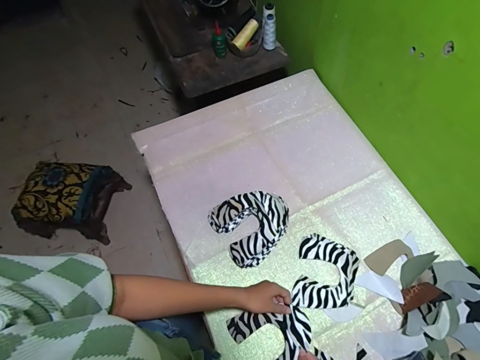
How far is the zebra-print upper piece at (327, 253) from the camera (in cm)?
62.2
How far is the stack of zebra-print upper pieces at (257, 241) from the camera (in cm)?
65.7
